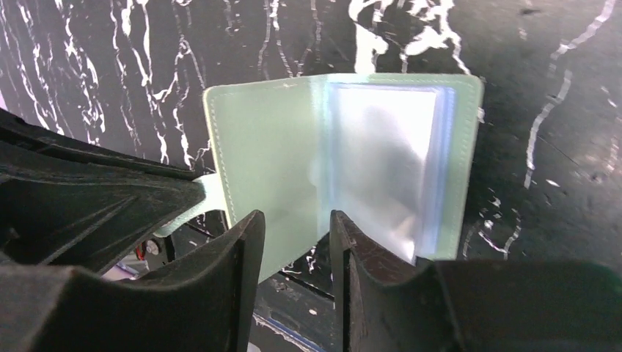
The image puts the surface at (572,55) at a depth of 12.9 cm.
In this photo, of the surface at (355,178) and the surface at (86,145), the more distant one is the surface at (355,178).
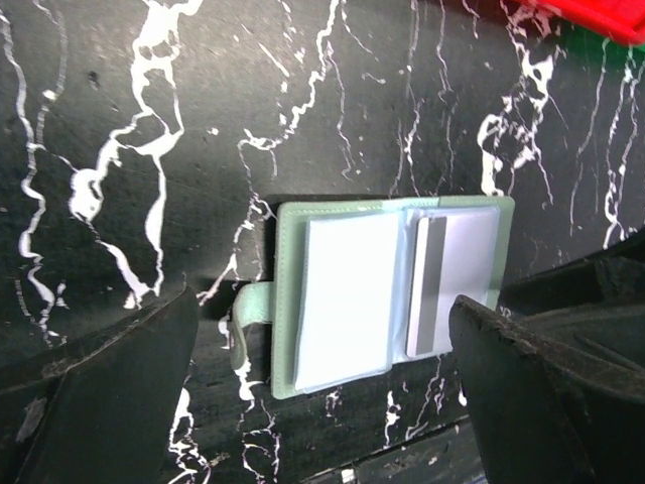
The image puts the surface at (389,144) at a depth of 23.0 cm.
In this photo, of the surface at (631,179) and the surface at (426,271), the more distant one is the surface at (631,179).
